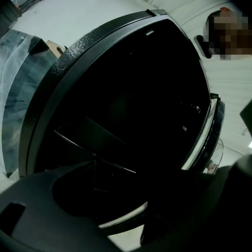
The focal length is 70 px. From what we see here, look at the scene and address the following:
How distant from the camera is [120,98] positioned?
0.366 m

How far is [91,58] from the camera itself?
52 millimetres

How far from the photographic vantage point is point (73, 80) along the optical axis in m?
0.052

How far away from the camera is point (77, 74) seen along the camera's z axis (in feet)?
0.172

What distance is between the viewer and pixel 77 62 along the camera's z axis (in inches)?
1.87

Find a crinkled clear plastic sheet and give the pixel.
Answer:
(3, 98)

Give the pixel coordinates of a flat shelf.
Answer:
(89, 135)
